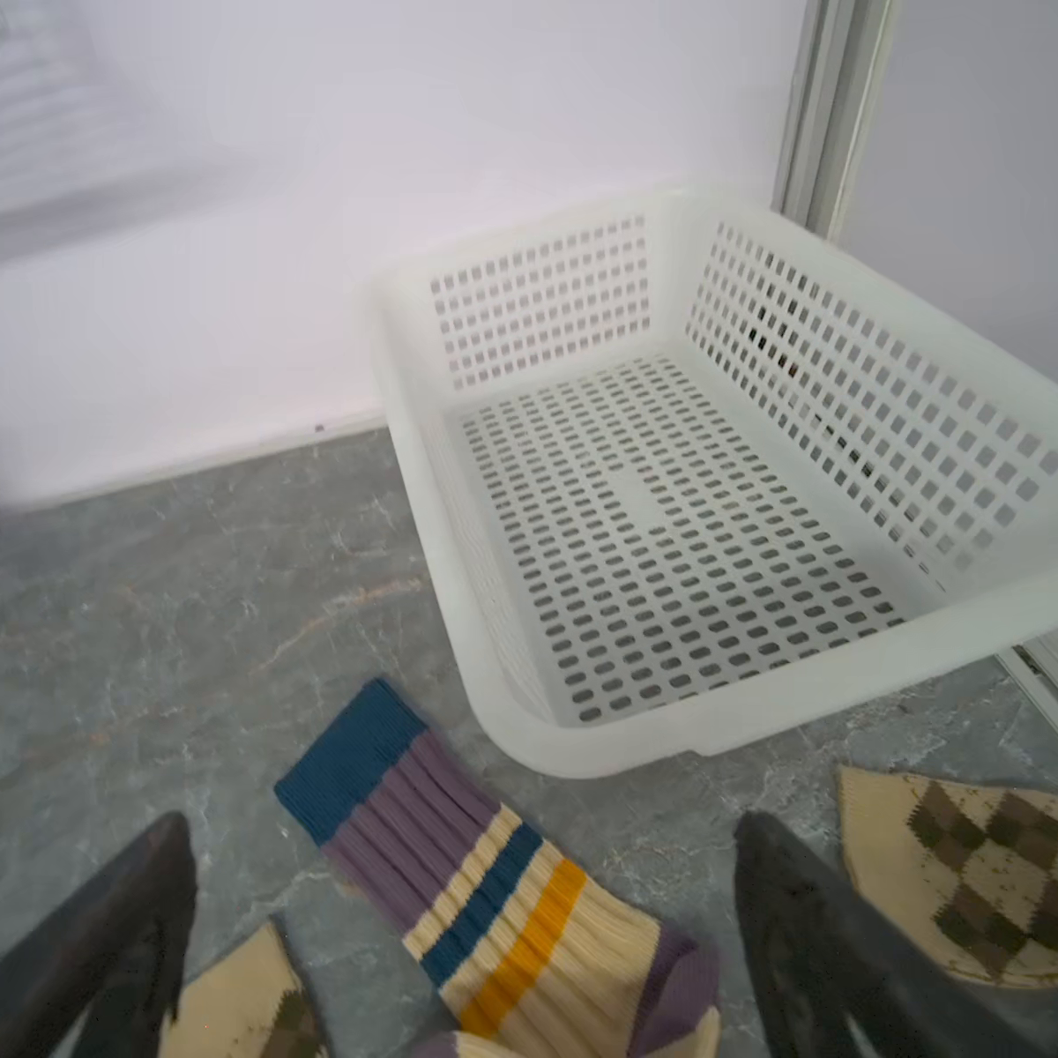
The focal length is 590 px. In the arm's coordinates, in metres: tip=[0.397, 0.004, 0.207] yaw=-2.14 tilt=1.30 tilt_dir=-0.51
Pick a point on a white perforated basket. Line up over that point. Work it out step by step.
White perforated basket: at (752, 497)
Where the gripper would land: (558, 1055)
Gap right in the image ≈ 0.148 m
Gap up in the image ≈ 0.245 m
Image right, in the arm's axes = (cos(yaw), sin(yaw)) = (cos(-2.14), sin(-2.14)) = (-0.539, -0.842)
Image up, in the arm's axes = (-sin(yaw), cos(yaw)) = (0.842, -0.539)
Move = gap right × image right + gap up × image up = 0.148 × (-0.539, -0.842) + 0.245 × (0.842, -0.539) = (0.127, -0.257) m
Target = tip + move = (0.397, 0.004) + (0.127, -0.257) = (0.524, -0.253) m
Length of the move = √(0.127² + (-0.257)²) = 0.287 m
Lined up already (within 0.02 m)? 0.287 ≥ 0.02, so no
